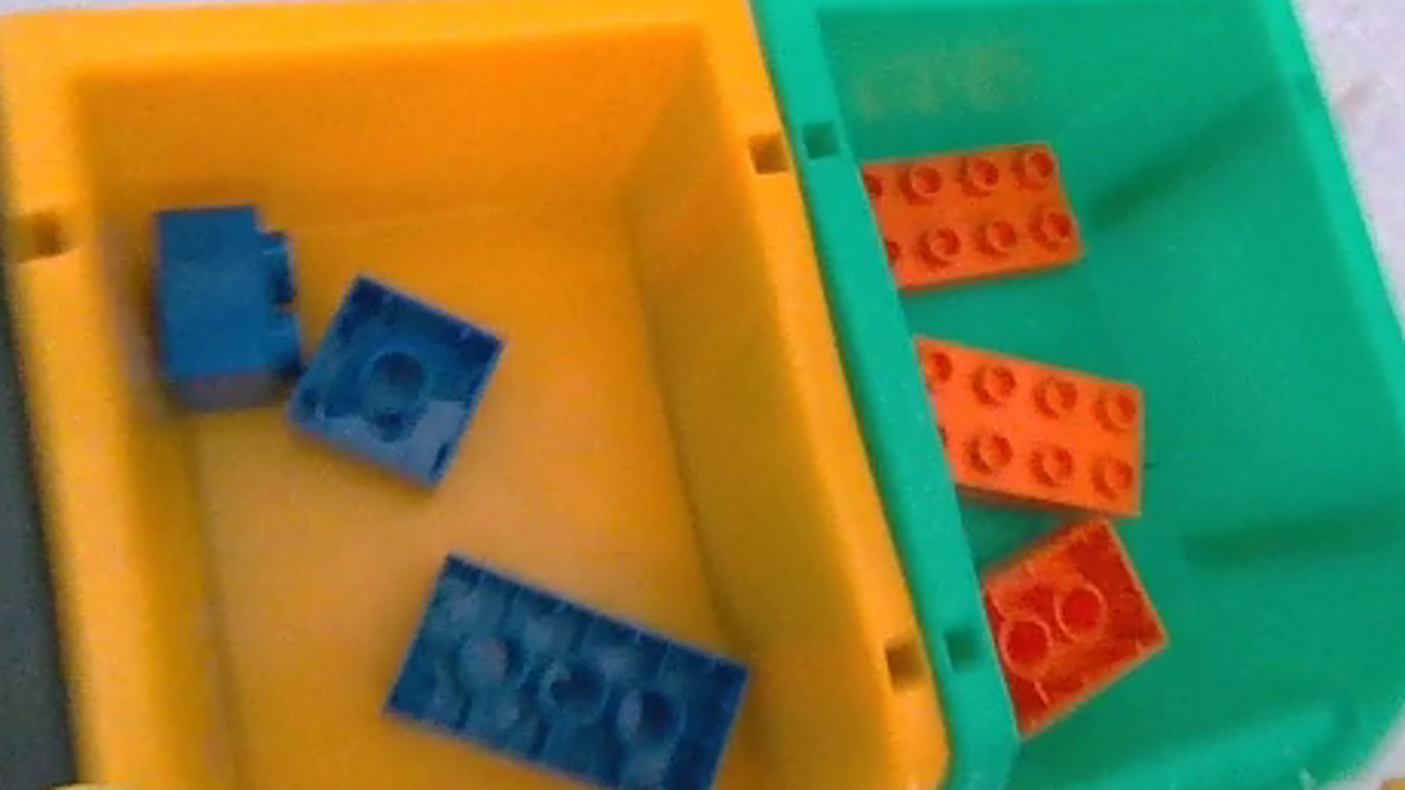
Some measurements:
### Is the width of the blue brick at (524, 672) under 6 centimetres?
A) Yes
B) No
A

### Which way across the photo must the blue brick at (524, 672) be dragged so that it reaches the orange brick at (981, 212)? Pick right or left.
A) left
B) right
B

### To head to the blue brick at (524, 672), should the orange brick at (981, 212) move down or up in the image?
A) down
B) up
A

